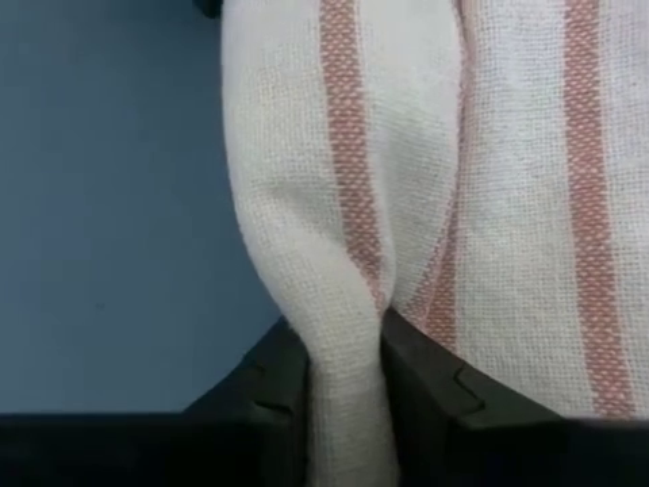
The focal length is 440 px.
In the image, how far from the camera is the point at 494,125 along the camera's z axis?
0.389 ft

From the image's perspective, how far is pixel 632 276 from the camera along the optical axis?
11.3 cm

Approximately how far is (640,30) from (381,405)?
116 mm

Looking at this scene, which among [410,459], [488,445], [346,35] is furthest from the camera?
[346,35]

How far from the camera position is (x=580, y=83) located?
0.393 feet

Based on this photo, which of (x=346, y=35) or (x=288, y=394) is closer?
(x=288, y=394)

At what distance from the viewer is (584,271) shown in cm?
11.4

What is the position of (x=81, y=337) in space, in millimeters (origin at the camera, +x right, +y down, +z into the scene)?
(-63, 24, 110)

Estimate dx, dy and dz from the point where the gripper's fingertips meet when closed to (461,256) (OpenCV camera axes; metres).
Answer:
(0.031, -0.016, 0.007)

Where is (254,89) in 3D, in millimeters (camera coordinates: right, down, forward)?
(-17, -36, 104)

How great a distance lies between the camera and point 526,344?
0.112 meters

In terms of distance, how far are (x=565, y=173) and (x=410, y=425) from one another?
81mm

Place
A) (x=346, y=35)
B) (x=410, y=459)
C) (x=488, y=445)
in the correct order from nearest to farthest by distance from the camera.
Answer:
(x=488, y=445)
(x=410, y=459)
(x=346, y=35)

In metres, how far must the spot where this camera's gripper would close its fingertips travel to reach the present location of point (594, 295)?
0.064

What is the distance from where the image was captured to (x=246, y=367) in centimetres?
7.1

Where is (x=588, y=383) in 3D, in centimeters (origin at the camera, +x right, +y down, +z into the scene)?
(6.5, 3.4, 11.0)

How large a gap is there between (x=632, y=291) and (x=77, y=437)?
125mm

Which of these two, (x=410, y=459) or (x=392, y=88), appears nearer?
(x=410, y=459)

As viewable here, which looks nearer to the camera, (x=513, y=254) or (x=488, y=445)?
(x=488, y=445)

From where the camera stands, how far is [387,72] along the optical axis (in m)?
0.107

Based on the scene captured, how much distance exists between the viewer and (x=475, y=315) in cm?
11.3

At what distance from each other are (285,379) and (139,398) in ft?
0.190

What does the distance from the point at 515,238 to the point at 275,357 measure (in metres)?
0.074

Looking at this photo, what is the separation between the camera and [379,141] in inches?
4.15

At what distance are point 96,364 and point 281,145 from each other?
72 mm

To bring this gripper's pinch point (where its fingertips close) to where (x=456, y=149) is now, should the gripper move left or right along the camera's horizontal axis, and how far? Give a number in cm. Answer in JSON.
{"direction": "right", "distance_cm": 2.8}
